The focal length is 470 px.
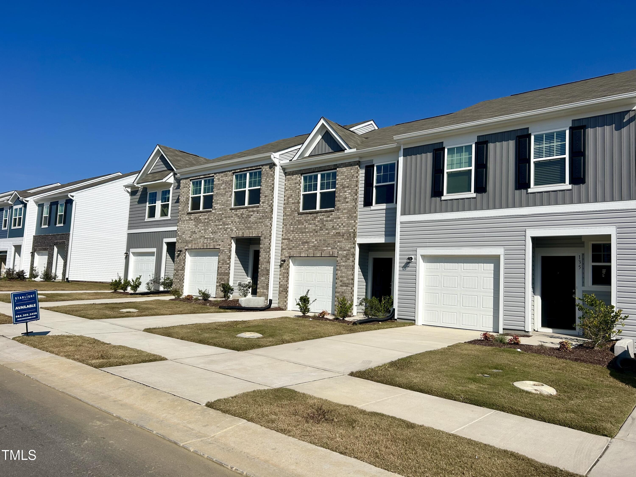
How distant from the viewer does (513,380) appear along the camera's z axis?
321 inches

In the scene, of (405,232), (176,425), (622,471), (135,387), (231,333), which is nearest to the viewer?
(622,471)

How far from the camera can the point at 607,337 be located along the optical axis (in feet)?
37.1

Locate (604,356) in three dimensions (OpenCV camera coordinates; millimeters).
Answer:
(6399, 2630, 10438)

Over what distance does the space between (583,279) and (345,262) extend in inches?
323

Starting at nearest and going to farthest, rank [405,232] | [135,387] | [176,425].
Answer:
[176,425], [135,387], [405,232]

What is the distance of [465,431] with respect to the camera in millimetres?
5652

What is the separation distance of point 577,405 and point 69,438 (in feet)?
21.8

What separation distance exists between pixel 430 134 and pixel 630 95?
5638 millimetres

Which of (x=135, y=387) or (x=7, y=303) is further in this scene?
(x=7, y=303)

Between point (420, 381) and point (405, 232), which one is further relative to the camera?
point (405, 232)

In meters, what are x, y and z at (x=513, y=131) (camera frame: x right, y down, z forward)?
(5.97, -3.28, 14.29)

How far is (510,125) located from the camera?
14.3 meters

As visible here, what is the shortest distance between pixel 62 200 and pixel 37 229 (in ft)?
14.6

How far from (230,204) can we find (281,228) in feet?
10.7

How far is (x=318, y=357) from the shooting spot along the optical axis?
9.89 meters

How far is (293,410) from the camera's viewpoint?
20.2ft

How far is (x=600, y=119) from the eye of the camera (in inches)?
504

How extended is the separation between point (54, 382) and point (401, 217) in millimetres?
12011

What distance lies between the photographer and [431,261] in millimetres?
15891

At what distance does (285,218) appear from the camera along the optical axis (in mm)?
20875

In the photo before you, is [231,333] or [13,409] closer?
[13,409]

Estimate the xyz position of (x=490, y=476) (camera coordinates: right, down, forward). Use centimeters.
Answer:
(162, 224, 439)
